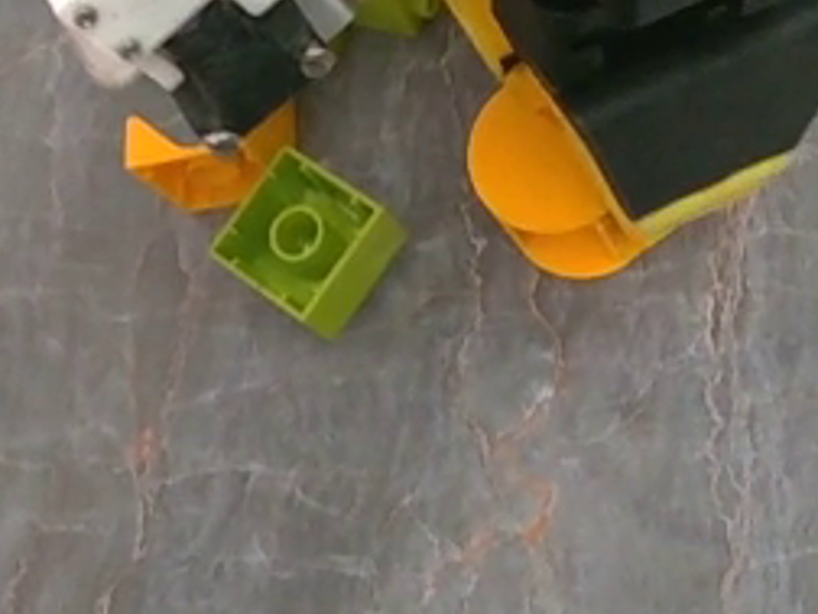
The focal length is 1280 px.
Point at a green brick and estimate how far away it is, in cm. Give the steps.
Pixel: (309, 242)
Edge pixels: (250, 198), (371, 285)
Size in pixels = sqrt((371 - 250)^2 + (285 - 198)^2) = 149 px
Actual size: about 3.6 cm
Distance = focal length * actual size / size in pixels = 1280 * 3.6 / 149 = 30.9 cm
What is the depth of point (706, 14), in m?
0.207
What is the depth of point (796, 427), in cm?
27.1
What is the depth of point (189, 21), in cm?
18.1
